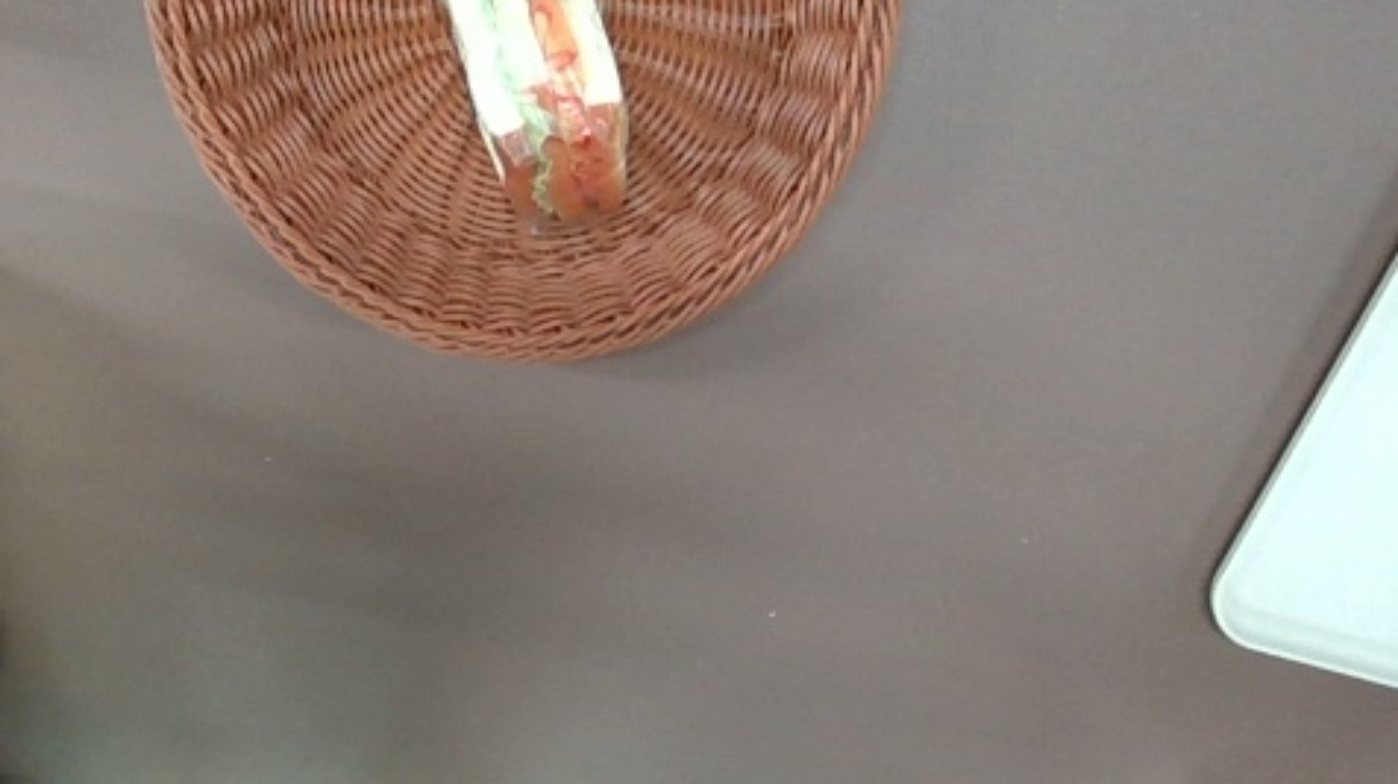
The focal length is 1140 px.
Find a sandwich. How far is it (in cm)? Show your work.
Pixel: (527, 36)
Edges: (460, 42), (596, 6)
Span in pixels = sqrt((596 - 460)^2 + (42 - 6)^2) = 141 px
Actual span ≈ 4.9 cm
Distance = focal length * actual span / span in pixels = 1140 * 4.9 / 141 = 39.6 cm
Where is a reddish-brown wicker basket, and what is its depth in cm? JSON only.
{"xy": [248, 107], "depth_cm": 47.9}
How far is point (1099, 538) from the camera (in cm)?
57.3
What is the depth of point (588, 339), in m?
0.490
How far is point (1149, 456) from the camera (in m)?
0.552
